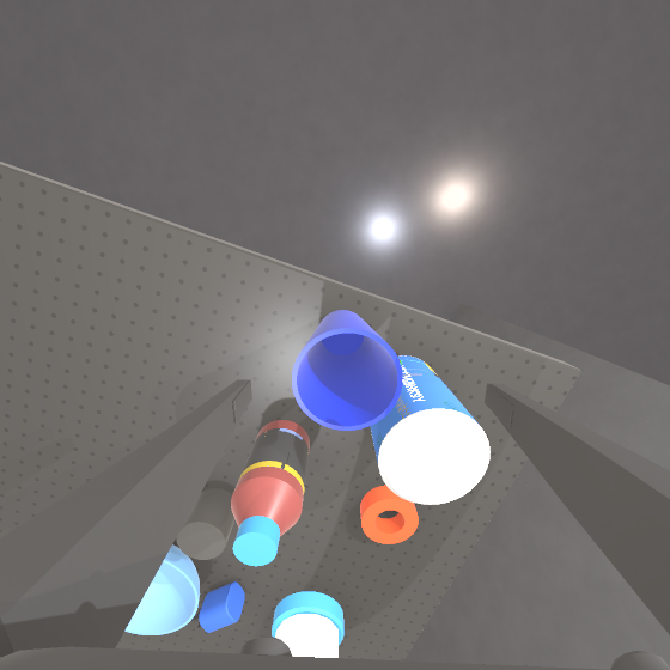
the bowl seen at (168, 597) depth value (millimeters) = 358
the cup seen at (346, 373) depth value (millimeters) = 250
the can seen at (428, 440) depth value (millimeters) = 188
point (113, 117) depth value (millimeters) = 980
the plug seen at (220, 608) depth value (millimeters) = 338
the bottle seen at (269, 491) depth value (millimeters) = 223
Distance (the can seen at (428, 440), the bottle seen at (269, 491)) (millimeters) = 125
